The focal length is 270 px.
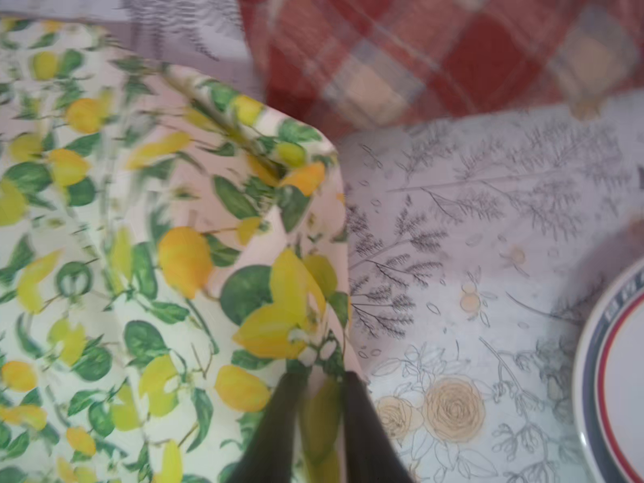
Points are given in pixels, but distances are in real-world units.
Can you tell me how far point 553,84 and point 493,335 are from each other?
0.150 m

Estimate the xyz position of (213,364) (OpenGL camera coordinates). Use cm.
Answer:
(-3.8, -4.0, -9.5)

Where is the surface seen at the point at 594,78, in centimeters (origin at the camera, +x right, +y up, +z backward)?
(16.4, 9.2, -16.3)

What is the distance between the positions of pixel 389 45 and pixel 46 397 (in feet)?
0.916

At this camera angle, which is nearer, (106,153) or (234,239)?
(234,239)

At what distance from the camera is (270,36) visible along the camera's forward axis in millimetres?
165

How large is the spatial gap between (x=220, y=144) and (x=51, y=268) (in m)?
0.128

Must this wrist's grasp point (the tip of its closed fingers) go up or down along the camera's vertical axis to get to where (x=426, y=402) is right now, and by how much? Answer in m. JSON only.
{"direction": "down", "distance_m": 0.051}

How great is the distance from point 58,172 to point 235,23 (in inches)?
6.08

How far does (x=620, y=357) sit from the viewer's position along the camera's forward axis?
169 millimetres

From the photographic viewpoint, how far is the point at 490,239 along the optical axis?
0.604 feet

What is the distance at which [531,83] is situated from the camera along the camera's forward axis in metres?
0.162

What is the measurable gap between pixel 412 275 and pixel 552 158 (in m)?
0.120

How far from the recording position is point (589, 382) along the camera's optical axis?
6.36 inches

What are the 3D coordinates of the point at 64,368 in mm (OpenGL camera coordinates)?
(-148, -68, -155)

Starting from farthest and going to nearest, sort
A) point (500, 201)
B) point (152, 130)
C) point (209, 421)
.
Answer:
point (500, 201), point (152, 130), point (209, 421)

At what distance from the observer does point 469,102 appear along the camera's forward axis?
0.538 ft

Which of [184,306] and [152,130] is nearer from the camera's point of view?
[184,306]

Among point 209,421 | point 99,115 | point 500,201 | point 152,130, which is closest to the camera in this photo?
point 209,421

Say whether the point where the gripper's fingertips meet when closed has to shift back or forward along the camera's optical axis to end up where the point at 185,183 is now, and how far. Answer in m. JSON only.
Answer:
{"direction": "forward", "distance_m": 0.022}

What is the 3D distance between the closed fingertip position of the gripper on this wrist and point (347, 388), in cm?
1.6

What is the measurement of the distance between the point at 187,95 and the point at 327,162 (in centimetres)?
9.4

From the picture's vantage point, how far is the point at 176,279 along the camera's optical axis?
101mm

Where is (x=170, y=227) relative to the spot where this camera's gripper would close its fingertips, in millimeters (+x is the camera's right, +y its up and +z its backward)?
(-59, 54, -13)

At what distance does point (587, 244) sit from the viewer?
0.180 metres

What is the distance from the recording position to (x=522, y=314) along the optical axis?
18.1 centimetres

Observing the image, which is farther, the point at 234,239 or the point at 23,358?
the point at 23,358
